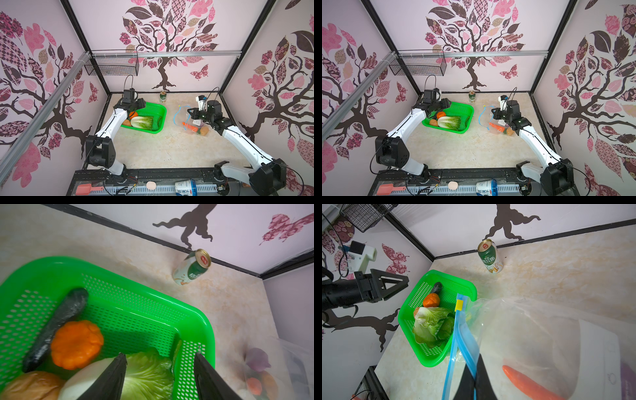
The distance from the tapered carrot at (525, 382) to the spot at (515, 245) is 43.8 cm.
In this photo, of the tapered carrot at (525, 382) and the spot at (405, 340), the more distant one is the spot at (405, 340).
Looking through the camera, the spot at (368, 219) is about 51.7 cm away.
The vector from the spot at (392, 268) to the spot at (426, 306) has a length of 38.5 cm.
From the lens, the spot at (515, 245) is about 45.9 cm away.
From the lens, the spot at (426, 306) is about 48.6 cm away.
